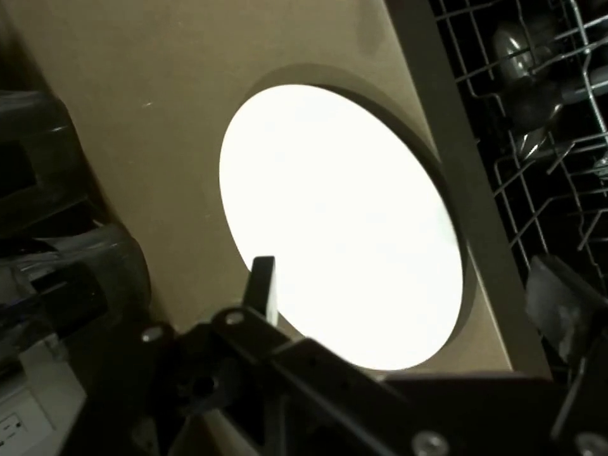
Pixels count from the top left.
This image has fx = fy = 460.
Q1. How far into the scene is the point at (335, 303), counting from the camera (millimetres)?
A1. 328 mm

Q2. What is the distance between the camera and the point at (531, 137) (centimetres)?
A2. 47.7 cm

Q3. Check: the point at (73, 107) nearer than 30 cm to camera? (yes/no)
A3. no

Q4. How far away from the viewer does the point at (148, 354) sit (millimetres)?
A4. 102 mm

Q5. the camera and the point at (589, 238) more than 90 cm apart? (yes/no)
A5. no

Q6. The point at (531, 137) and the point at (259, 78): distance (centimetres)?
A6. 31.7 cm

